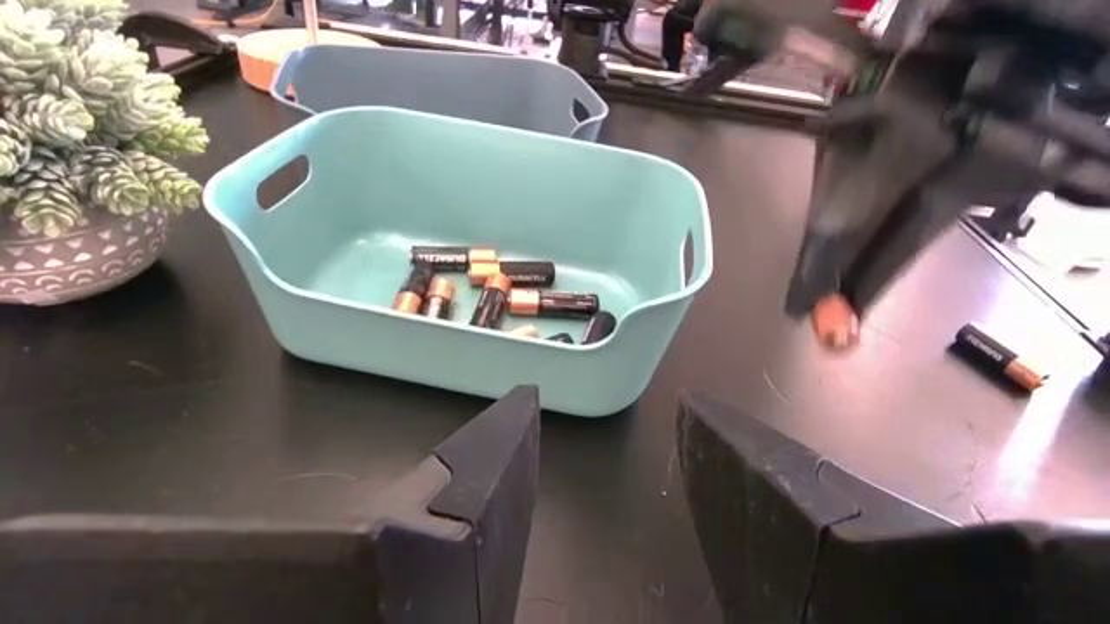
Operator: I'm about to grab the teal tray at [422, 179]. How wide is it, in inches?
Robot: About 8.6 inches
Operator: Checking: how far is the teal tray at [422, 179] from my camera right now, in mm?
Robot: About 360 millimetres
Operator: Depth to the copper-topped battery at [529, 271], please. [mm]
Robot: About 348 millimetres
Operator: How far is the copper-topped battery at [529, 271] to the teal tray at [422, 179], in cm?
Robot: About 9.3 centimetres
